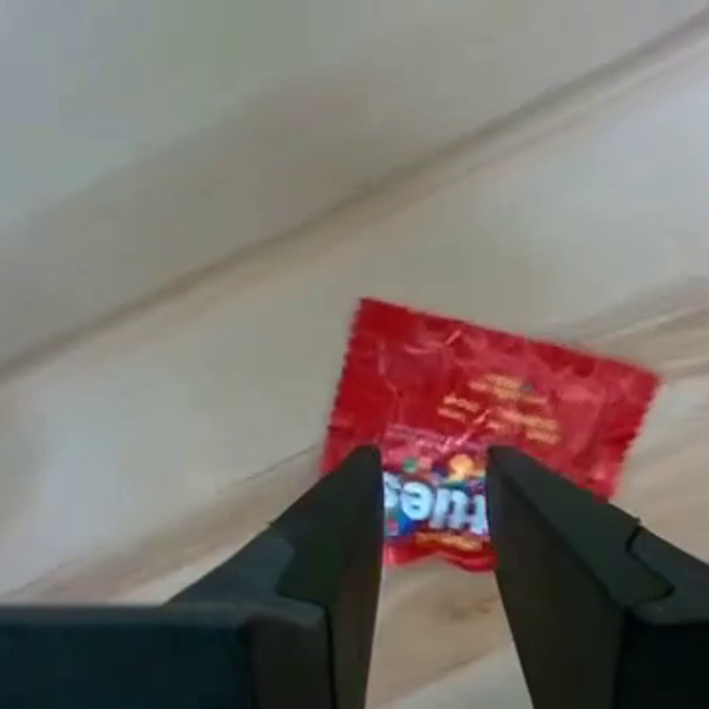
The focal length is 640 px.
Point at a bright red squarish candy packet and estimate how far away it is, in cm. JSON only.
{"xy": [453, 386], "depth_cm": 17.3}
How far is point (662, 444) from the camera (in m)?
0.18
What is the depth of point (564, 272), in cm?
16.8
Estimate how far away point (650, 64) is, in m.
0.16
